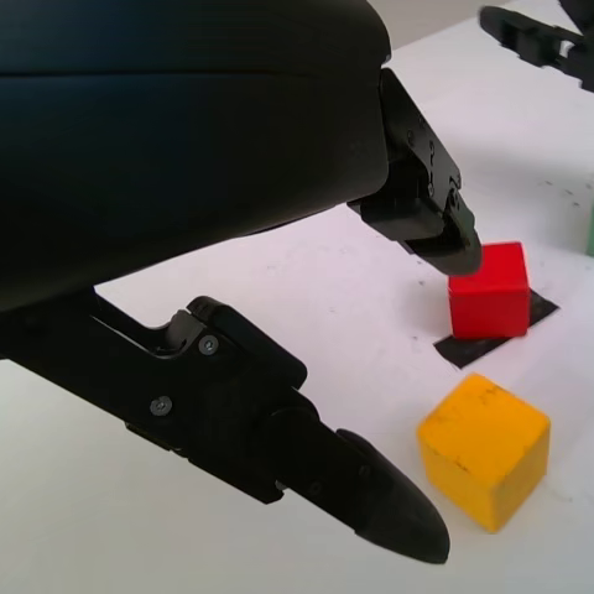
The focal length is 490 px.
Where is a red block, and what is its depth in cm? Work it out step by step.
Position in the image: (490, 300)
Endpoints: (487, 245), (491, 336)
Apparent size = √((491 − 487)² + (336 − 245)²) = 91 px
True size ≈ 6.0 cm
Depth = focal length × true size / apparent size = 490 × 6.0 / 91 = 32.3 cm
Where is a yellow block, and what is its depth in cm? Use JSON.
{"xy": [485, 439], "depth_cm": 22.0}
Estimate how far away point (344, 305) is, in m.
0.374
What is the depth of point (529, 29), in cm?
37.9
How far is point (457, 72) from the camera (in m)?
0.611
